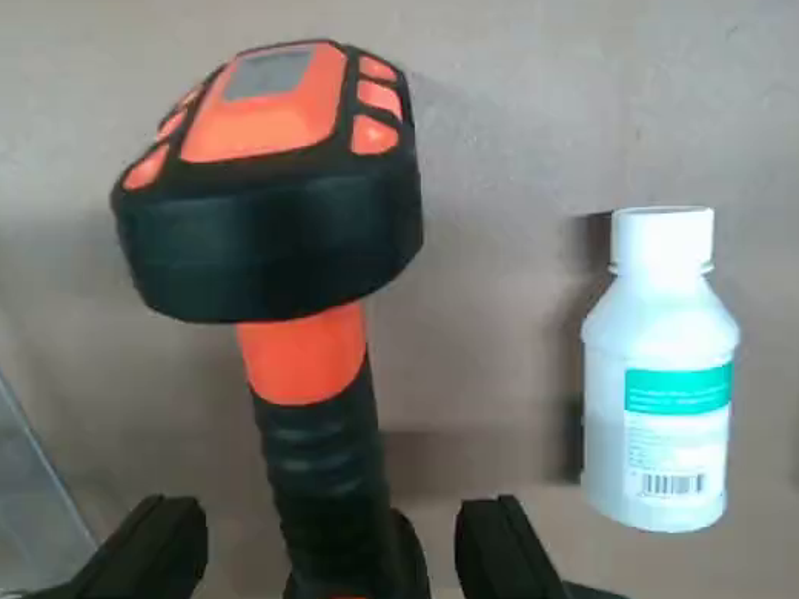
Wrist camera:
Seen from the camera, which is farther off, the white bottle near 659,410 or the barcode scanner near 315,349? The white bottle.
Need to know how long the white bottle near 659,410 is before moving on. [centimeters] 10.0 centimeters.
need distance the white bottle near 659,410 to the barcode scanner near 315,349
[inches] 4.3 inches.
